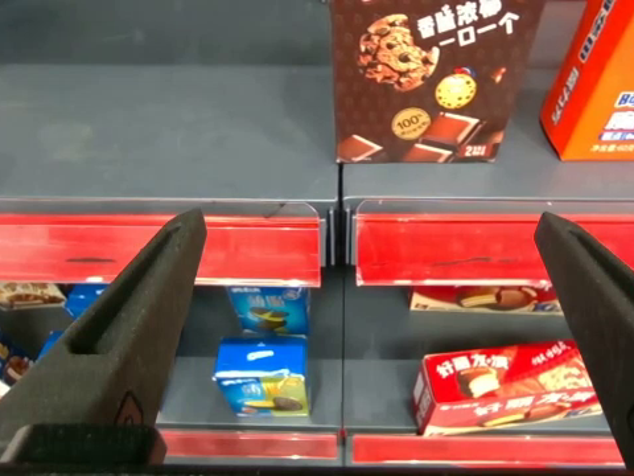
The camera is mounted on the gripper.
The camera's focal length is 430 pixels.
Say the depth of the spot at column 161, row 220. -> 9.1 inches.
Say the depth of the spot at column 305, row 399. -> 18.8 inches.
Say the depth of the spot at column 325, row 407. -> 20.8 inches.
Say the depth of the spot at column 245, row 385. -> 17.3 inches.
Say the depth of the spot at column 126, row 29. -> 13.6 inches.
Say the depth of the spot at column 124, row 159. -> 10.0 inches.
